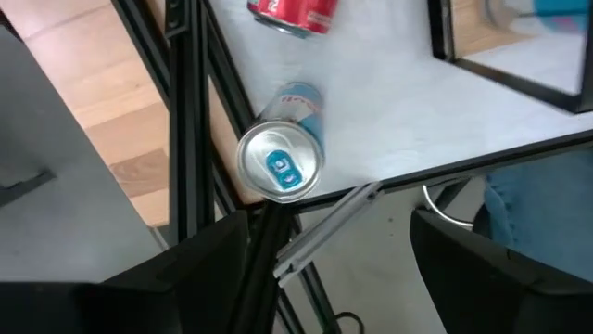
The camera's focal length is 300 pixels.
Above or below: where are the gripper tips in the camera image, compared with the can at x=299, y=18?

below

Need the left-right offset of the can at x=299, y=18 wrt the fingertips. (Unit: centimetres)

left 1

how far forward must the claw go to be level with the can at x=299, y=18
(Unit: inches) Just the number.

5

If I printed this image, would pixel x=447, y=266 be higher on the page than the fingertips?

no

